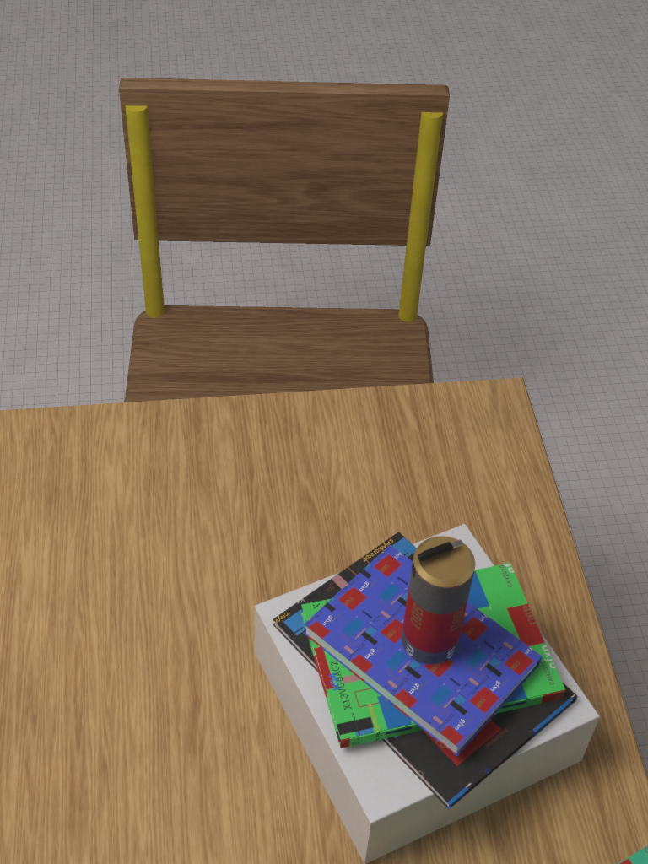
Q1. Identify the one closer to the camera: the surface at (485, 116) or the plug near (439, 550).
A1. the plug near (439, 550)

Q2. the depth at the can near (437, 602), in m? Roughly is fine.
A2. ~1.05 m

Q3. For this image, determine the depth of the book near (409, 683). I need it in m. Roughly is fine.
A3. ~1.12 m

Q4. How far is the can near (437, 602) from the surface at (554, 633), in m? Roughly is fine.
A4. ~0.31 m

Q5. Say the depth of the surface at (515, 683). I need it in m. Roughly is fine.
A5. ~1.12 m

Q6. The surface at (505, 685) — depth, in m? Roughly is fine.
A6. ~1.12 m

